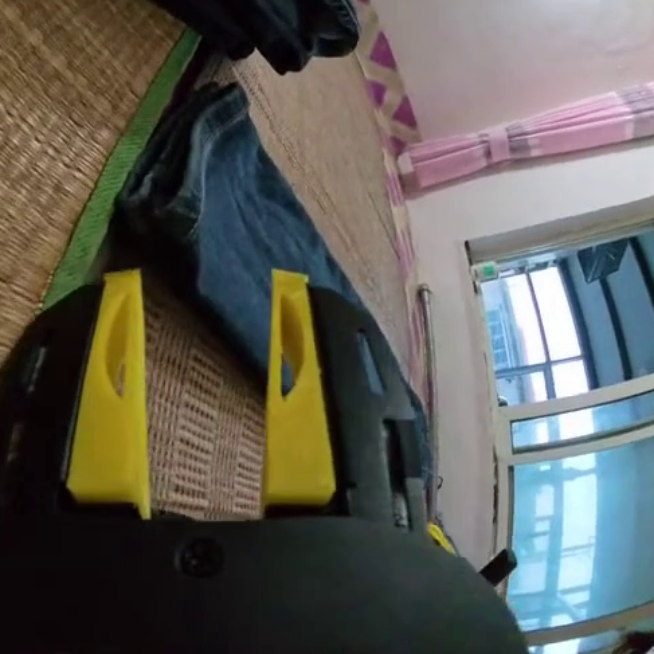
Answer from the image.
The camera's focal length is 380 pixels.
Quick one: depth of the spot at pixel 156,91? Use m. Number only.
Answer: 0.191
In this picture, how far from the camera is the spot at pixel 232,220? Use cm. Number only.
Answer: 26.5
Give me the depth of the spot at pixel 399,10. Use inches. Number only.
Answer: 65.0
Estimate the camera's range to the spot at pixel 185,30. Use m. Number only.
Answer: 0.225
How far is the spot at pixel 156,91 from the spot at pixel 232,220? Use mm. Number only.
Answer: 108
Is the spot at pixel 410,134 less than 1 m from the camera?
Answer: no
